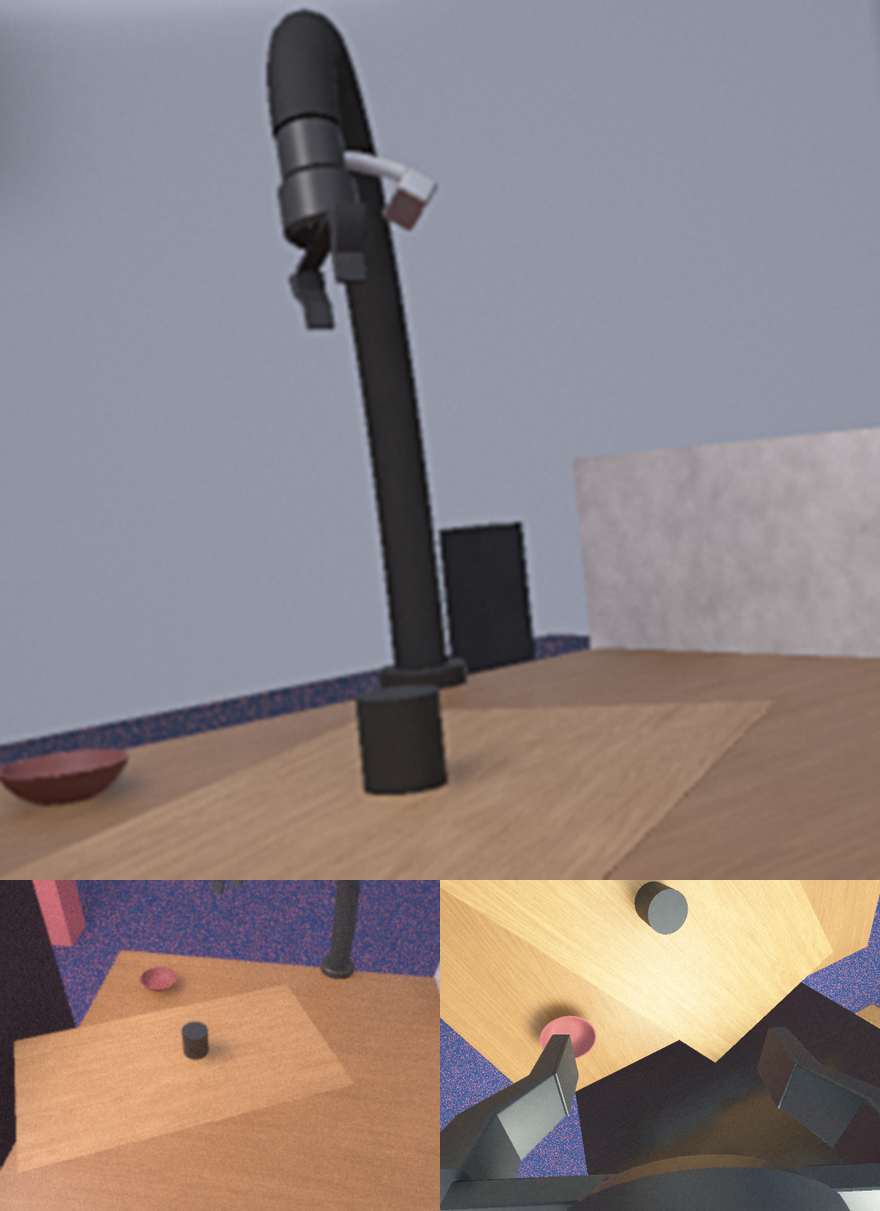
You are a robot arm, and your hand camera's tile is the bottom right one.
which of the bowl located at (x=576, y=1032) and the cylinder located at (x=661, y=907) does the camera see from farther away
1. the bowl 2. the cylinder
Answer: 1
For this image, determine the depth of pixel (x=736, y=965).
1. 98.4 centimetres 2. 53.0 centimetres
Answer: 2
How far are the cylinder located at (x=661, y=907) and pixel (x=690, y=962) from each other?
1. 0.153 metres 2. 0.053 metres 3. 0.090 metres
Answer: 1
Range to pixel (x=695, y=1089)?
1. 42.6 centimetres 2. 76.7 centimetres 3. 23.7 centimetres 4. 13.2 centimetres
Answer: 2
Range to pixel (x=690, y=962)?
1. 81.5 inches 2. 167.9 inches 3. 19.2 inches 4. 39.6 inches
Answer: 3
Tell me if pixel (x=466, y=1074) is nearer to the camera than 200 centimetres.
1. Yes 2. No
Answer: 1
